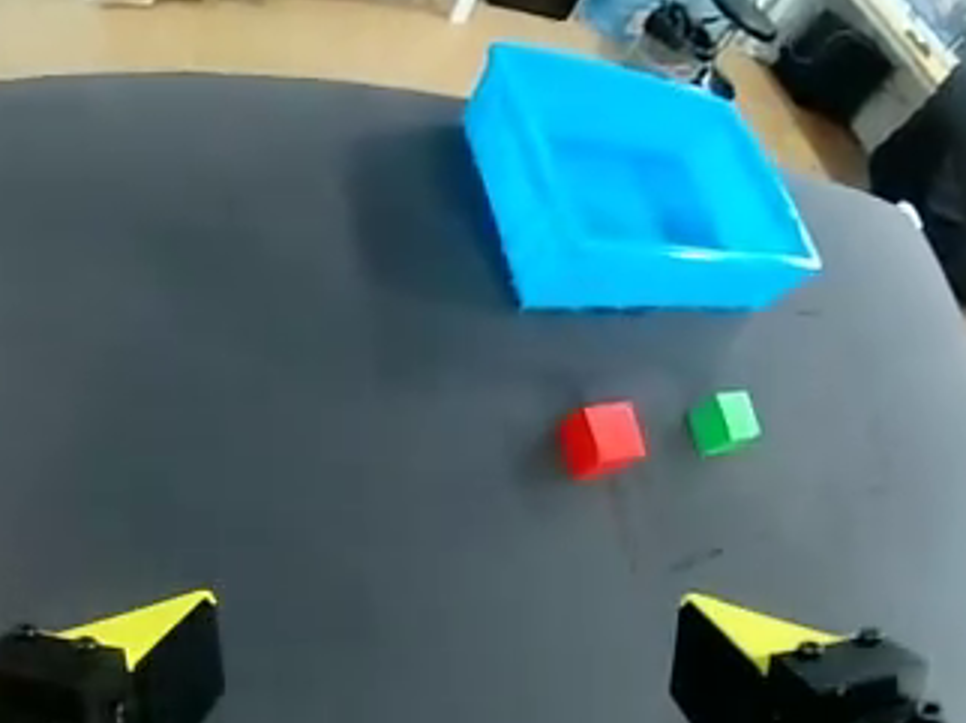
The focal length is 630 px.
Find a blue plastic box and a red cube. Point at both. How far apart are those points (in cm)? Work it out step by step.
Blue plastic box: at (634, 187), depth ≈ 45.1 cm
Red cube: at (601, 436), depth ≈ 31.1 cm
Offset in the image plane ≈ 18.5 cm
Depth offset = 45.1 - 31.1 = 14.0 cm
Distance = sqrt(offset in the image plane^2 + depth offset^2) = sqrt(18.5^2 + 14.0^2) = 23.2 cm
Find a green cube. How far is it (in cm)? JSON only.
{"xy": [727, 427], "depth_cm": 34.7}
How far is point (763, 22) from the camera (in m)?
1.860
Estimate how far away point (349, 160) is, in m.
0.374
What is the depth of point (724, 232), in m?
0.463
